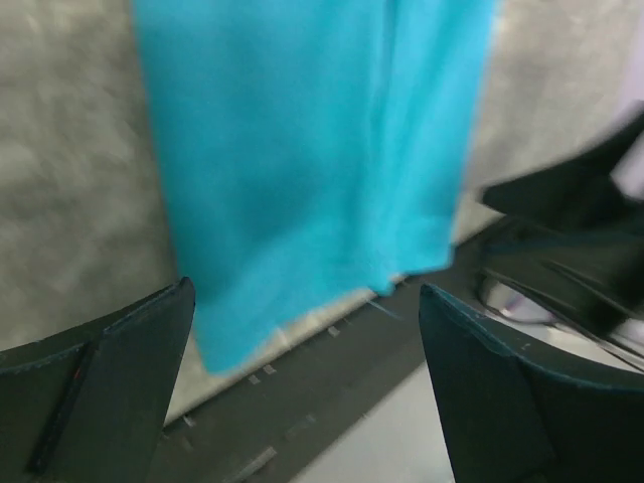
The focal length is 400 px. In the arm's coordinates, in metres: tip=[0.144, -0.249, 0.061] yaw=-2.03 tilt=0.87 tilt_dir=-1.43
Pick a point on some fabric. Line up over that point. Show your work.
Fabric: pixel (312, 121)
Spot straight below the gripper: (236, 250)
Gap right in the image ≈ 0.049 m
Gap up in the image ≈ 0.052 m
Image right, in the arm's axes = (cos(yaw), sin(yaw)) = (cos(-2.03), sin(-2.03)) = (-0.443, -0.896)
Image up, in the arm's axes = (-sin(yaw), cos(yaw)) = (0.896, -0.443)
Move = gap right * image right + gap up * image up = 0.049 * (-0.443, -0.896) + 0.052 * (0.896, -0.443) = (0.025, -0.067) m
New position = tip + move = (0.144, -0.249) + (0.025, -0.067) = (0.169, -0.316) m
Length of the move = sqrt(0.025^2 + (-0.067)^2) = 0.072 m
Lined up already (within 0.02 m)? 0.072 >= 0.02, so no
